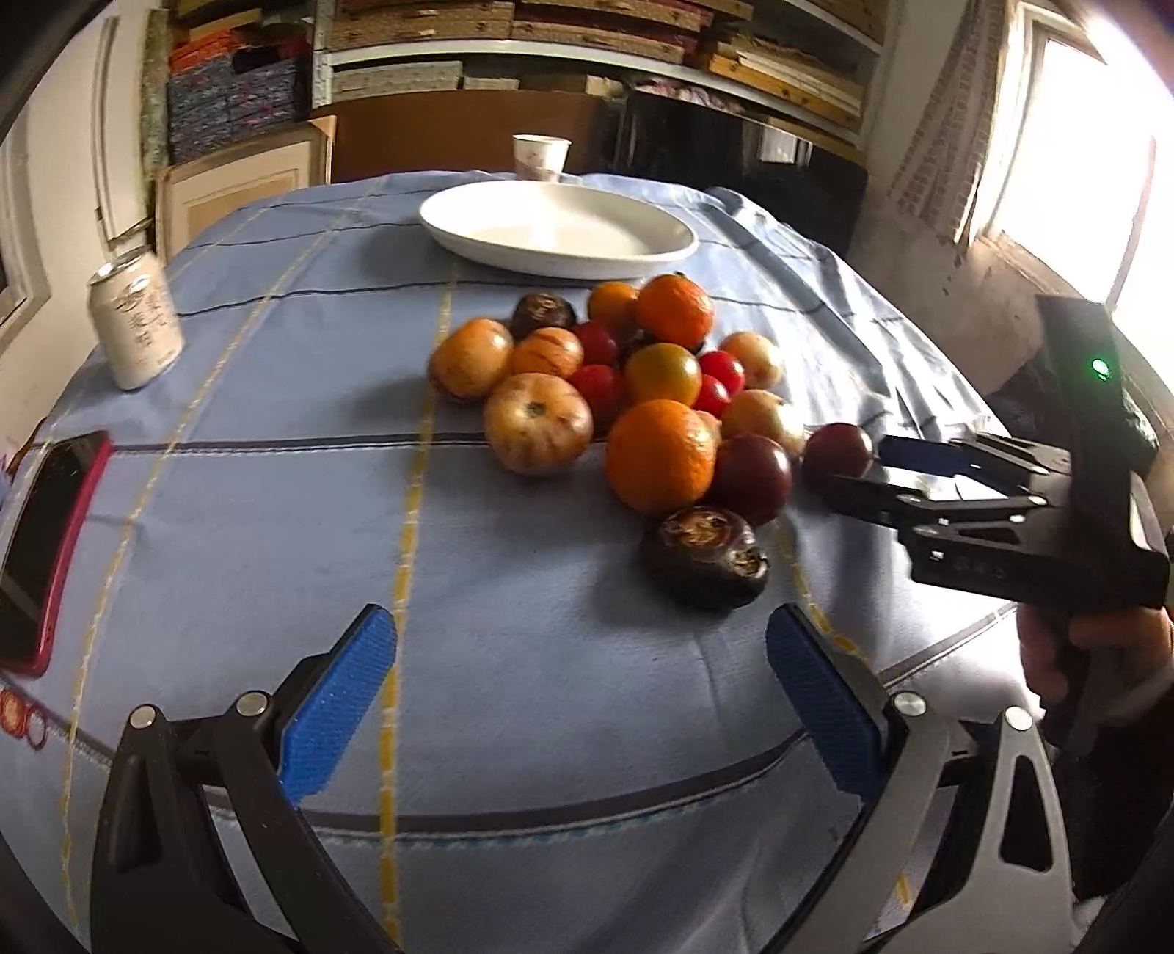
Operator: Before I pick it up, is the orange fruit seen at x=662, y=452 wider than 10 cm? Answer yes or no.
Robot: No
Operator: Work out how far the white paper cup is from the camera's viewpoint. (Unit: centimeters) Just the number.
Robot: 46.9
